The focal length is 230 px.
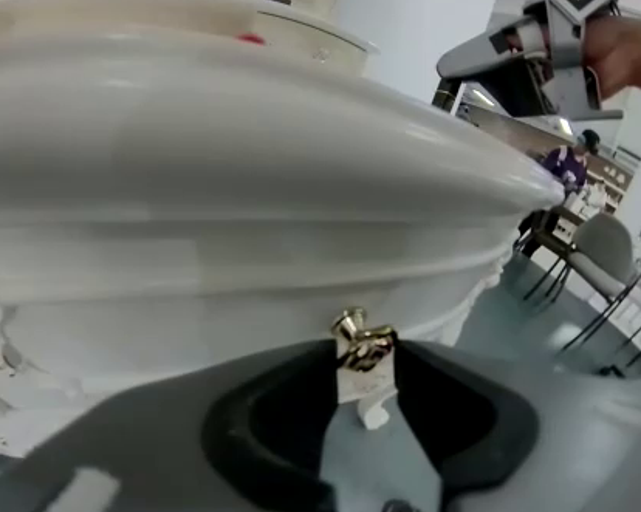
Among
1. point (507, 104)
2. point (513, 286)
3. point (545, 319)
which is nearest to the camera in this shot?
point (507, 104)

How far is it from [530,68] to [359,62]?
240 mm

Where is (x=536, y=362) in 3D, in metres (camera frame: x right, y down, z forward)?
(1.135, 0.632, 0.905)

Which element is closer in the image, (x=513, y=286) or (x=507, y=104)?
(x=507, y=104)

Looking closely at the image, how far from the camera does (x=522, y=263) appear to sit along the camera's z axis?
1.75 m

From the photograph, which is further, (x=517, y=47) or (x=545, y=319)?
(x=545, y=319)

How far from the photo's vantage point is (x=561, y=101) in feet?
0.35

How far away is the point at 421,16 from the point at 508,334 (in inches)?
59.91

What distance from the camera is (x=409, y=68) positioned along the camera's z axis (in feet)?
1.49

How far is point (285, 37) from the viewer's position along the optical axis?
0.722ft

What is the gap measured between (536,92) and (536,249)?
8.247 ft

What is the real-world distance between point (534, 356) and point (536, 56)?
1.50m

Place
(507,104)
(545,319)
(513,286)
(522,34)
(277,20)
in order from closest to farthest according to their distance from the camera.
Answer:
(522,34) → (507,104) → (277,20) → (545,319) → (513,286)

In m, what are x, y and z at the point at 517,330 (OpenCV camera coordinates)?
(1.154, 0.488, 1.085)

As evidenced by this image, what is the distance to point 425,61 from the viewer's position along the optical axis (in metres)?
0.45

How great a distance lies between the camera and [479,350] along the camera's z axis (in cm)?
97.3

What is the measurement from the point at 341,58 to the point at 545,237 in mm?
2163

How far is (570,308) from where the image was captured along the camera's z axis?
1.29 m

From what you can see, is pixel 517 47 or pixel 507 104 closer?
pixel 517 47

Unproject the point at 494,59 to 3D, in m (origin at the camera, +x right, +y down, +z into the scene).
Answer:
(0.149, -0.173, 0.127)

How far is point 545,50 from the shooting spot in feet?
0.31

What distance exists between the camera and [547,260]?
1.73 meters

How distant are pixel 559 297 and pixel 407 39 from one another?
229.6 centimetres
